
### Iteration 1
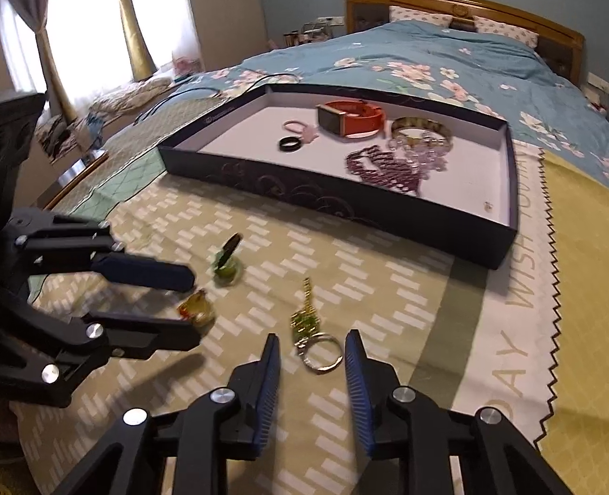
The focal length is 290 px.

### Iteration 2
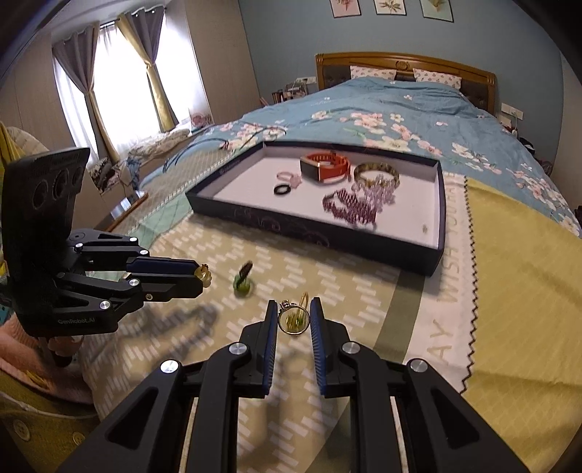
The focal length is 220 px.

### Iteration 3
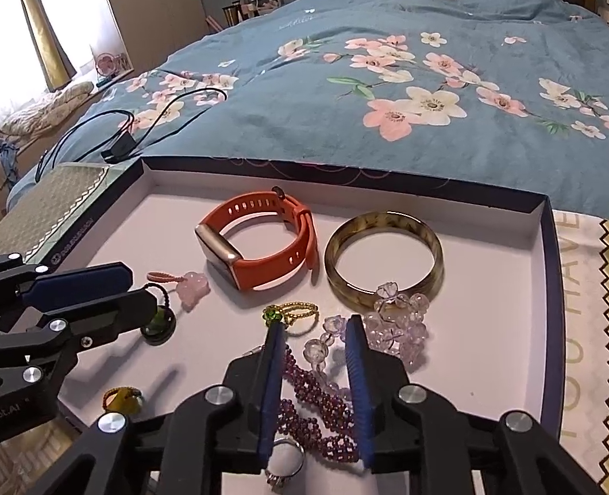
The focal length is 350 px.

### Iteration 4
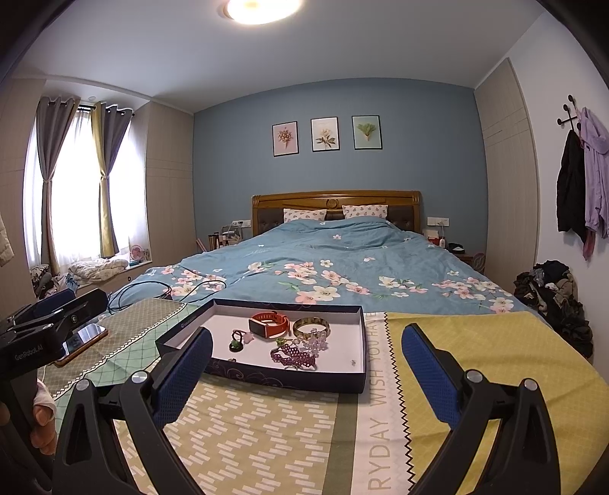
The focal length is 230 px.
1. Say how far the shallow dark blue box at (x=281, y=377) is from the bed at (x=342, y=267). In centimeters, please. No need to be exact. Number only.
83
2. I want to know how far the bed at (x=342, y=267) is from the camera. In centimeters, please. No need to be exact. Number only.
104
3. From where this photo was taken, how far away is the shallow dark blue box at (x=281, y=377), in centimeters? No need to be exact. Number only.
25
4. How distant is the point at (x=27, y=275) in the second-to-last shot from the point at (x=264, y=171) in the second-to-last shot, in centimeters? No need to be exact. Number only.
16
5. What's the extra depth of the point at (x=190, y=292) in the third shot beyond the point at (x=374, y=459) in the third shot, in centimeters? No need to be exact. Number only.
13
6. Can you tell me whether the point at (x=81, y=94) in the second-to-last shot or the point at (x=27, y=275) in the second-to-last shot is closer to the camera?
point at (x=27, y=275) in the second-to-last shot
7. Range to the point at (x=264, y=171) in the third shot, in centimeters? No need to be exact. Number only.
23
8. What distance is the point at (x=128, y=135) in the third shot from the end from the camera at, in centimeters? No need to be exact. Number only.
166
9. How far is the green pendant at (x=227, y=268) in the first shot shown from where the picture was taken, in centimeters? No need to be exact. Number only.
16
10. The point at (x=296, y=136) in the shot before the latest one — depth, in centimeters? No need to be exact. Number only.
42
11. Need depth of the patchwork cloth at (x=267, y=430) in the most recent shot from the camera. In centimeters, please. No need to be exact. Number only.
19
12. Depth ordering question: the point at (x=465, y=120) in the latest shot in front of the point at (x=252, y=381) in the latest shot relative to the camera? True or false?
False
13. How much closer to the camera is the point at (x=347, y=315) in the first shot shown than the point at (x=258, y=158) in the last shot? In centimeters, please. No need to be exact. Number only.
233
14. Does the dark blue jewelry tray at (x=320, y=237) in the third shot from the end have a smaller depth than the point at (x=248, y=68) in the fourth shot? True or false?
True
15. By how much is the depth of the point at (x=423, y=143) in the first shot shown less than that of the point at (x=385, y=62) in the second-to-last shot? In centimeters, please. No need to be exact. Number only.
29
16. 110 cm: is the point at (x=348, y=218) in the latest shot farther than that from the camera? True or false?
True
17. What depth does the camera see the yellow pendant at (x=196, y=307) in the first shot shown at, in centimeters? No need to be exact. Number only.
14
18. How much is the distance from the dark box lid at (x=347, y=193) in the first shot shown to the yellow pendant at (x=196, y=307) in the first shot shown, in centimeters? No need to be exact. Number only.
10
